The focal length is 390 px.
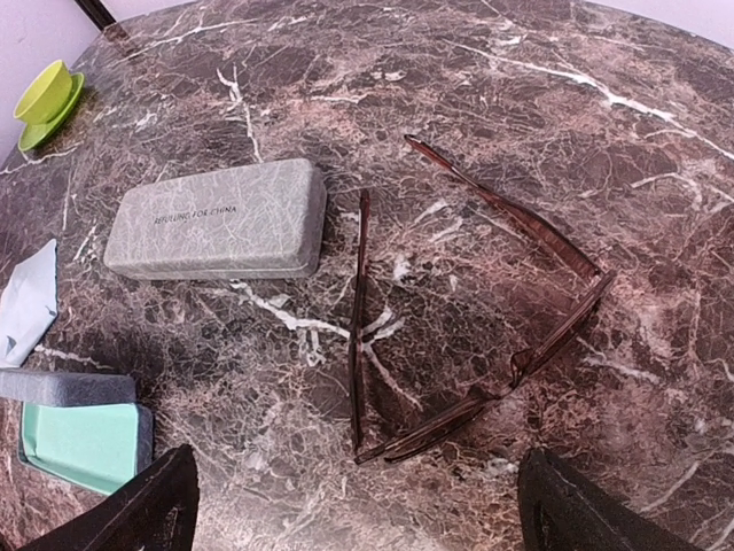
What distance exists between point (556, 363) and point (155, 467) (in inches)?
7.22

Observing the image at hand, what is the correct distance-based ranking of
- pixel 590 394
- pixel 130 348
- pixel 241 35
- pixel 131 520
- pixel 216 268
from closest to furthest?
1. pixel 131 520
2. pixel 590 394
3. pixel 216 268
4. pixel 130 348
5. pixel 241 35

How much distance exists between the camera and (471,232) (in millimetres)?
220

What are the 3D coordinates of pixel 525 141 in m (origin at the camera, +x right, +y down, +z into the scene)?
(0.112, -0.089, 0.233)

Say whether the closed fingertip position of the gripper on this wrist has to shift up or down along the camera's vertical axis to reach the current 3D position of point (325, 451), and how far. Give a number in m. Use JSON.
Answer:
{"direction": "down", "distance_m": 0.041}

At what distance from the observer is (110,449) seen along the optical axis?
0.224 meters

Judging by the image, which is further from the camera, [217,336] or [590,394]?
[217,336]

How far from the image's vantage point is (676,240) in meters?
0.184

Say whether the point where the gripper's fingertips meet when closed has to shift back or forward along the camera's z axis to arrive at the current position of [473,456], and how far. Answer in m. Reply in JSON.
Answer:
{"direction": "forward", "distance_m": 0.083}

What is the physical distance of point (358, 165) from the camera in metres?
0.257

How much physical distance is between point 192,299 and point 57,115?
0.464m

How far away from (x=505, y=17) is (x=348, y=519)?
0.399 metres

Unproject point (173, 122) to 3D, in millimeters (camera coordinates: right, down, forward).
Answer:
(-178, -150, 336)

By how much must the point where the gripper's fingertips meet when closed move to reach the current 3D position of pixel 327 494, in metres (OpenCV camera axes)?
(-0.016, 0.063, 0.092)

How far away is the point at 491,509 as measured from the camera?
16.4 centimetres

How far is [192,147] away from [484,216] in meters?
0.249

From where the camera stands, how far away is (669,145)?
205 mm

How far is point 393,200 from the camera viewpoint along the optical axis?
0.240m

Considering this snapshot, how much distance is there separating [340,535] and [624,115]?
1.067 feet

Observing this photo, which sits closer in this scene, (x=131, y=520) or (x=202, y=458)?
(x=131, y=520)

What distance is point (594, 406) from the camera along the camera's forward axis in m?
0.168

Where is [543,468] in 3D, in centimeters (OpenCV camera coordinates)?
(4.8, 4.9, 8.5)

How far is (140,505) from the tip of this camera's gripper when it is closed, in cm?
5.4

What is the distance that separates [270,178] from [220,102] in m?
0.160

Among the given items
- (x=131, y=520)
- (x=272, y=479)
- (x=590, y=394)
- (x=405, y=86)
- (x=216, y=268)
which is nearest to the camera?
(x=131, y=520)

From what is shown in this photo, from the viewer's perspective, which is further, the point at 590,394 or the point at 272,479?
the point at 272,479

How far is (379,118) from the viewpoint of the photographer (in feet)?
0.881
